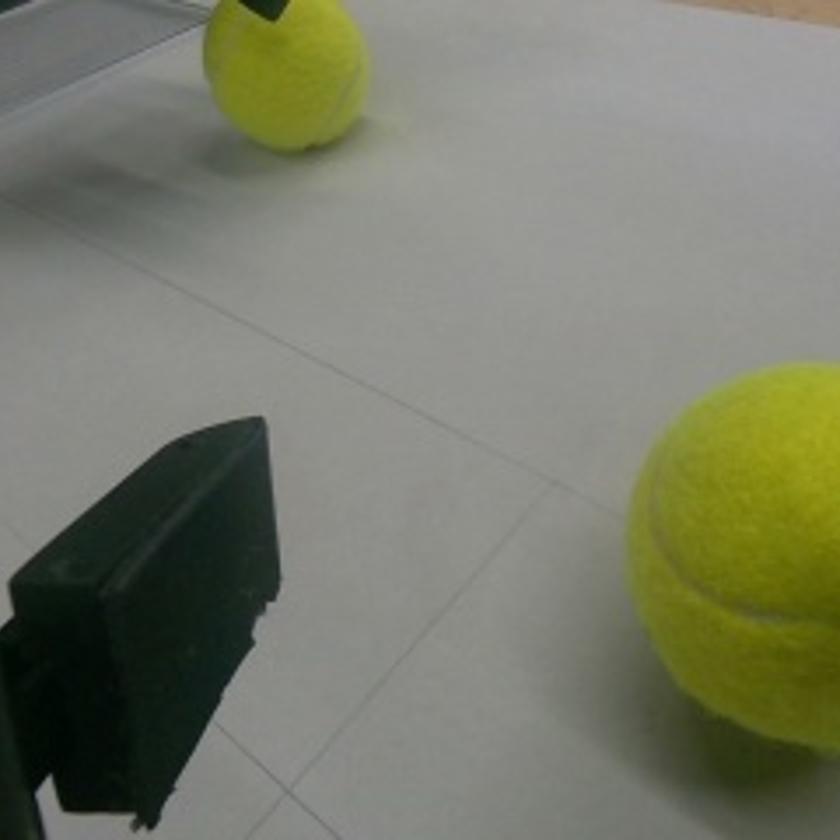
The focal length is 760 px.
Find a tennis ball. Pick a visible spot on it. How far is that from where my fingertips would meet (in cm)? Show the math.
Where the fingertips would meet: pixel (573, 463), depth ≈ 11.2 cm
Tennis ball: pixel (789, 645), depth ≈ 11.2 cm
Forward = object depth − fingertip depth = 11.2 − 11.2 = 0.0 cm
Right of the fingertips ≈ 3.2 cm
Down from the fingertips ≈ 2.7 cm
Distance = √(forward² + right² + down²) = √(0.0² + 3.2² + 2.7²) = 4.2 cm
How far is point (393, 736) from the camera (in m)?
0.157
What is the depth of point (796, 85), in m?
0.326
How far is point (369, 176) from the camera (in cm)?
31.3
